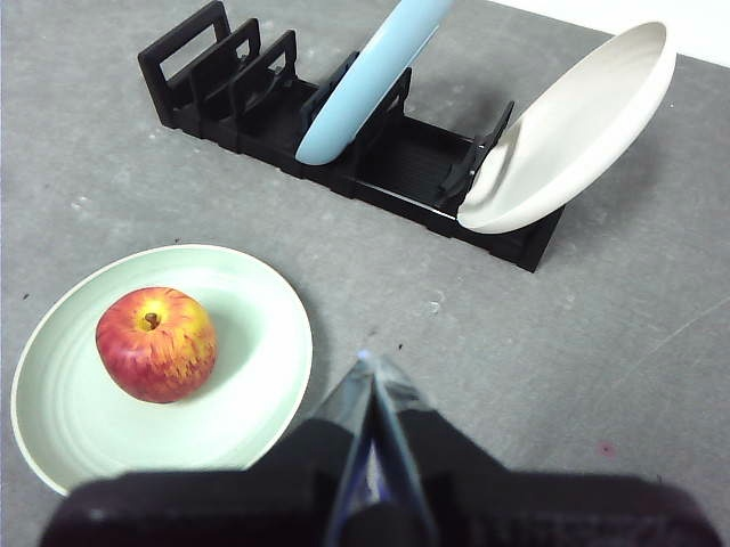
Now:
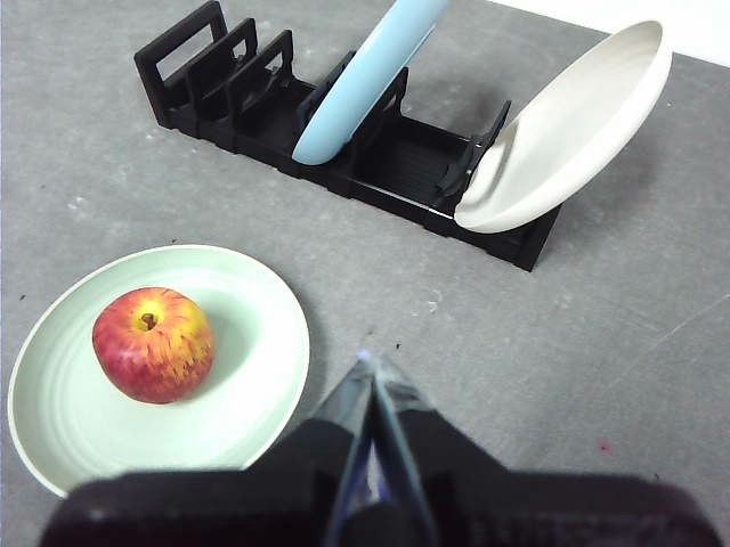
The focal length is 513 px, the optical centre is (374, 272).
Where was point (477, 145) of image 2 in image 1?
[480, 146]
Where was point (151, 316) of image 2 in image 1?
[154, 315]
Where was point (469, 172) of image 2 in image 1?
[472, 173]
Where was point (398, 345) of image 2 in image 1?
[400, 346]
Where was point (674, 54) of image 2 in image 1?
[678, 55]
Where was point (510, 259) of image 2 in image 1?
[513, 259]
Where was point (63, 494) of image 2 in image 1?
[65, 492]
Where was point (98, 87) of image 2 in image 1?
[101, 87]
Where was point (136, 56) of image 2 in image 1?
[139, 56]
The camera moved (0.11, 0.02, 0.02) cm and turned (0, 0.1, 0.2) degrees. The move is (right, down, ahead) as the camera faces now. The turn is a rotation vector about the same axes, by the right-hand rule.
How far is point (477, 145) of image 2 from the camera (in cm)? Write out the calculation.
Match in image 1: (480, 146)
Lens distortion: small
With the camera's turn undone = (480, 146) rotated by (0, -0.1, -0.2) degrees = (479, 146)
Parallax in x = 479 - 477 = 2 px, too small to triangulate
Depth ~ 45.8 cm
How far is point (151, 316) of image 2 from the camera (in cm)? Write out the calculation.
Match in image 1: (154, 315)
Lens distortion: small
With the camera's turn undone = (154, 315) rotated by (0, -0.1, -0.2) degrees = (153, 316)
Parallax in x = 153 - 151 = 2 px, too small to triangulate
Depth ~ 32.8 cm
